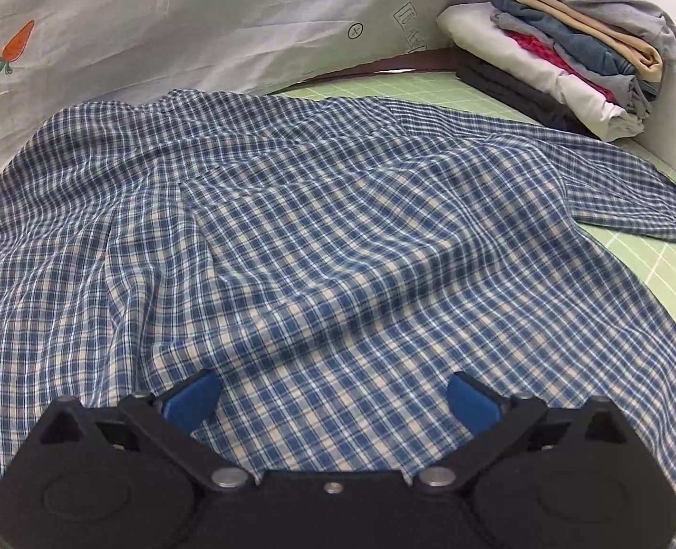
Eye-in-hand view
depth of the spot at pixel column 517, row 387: Seen from the camera, the spot at pixel column 517, row 387 lies at a depth of 145 mm.
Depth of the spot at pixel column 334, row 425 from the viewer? The scene depth at the spot at pixel column 334, row 425 is 135 mm.
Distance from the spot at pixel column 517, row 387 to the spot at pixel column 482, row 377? The spot at pixel column 482, row 377 and the spot at pixel column 517, row 387 are 19 mm apart.
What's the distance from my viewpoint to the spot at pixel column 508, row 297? The camera is separated from the spot at pixel column 508, row 297 by 181 mm.
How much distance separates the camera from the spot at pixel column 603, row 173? From the lens, the spot at pixel column 603, row 173 is about 291 mm away.
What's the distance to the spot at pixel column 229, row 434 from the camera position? Relative to the camera, the spot at pixel column 229, row 434 sits at a depth of 130 mm.
